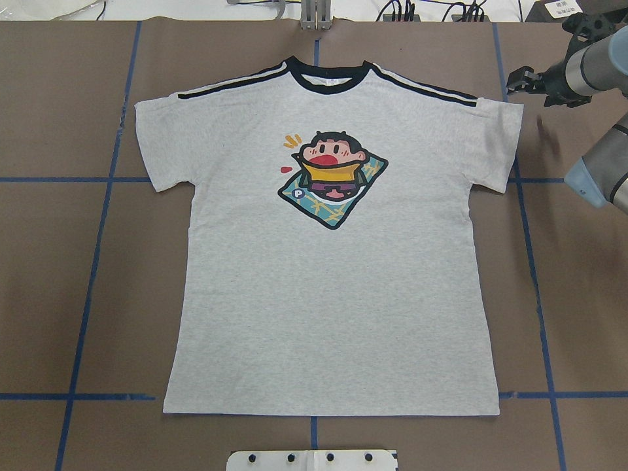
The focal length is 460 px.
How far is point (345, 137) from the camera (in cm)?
93.3
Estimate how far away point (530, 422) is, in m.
0.746
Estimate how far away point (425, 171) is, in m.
0.902
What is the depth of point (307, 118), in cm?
94.4
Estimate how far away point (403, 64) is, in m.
1.000
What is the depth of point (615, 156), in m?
0.678
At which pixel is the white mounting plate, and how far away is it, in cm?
(275, 460), 70.8 cm
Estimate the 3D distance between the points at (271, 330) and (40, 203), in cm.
51.1
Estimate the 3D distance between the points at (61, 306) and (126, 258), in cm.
13.3
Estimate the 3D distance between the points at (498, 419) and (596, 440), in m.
0.158
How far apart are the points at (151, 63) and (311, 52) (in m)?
0.347
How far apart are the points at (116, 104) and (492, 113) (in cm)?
78.4
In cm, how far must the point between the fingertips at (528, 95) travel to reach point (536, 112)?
5.7
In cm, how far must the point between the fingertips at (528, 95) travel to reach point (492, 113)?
7.3
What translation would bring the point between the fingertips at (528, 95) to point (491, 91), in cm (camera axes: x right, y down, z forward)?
-5.3, -2.8, 5.9
